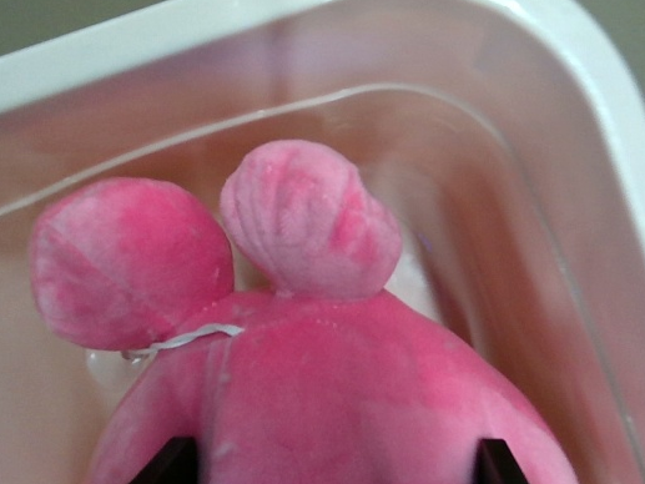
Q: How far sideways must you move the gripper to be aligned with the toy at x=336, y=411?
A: Left by 0.001 m.
